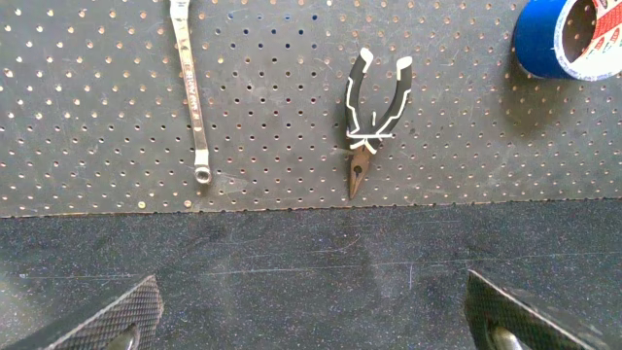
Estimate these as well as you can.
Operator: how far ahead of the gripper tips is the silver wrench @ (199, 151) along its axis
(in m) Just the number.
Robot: 0.229
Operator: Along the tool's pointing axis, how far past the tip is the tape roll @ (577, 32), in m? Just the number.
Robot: 0.288
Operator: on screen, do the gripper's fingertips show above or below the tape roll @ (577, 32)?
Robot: below
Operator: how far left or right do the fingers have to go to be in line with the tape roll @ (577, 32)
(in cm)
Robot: 25.3 right
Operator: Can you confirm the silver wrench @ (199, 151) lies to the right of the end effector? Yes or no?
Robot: no
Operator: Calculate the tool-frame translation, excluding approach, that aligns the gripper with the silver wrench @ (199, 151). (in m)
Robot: 0.125 left and 0.050 down
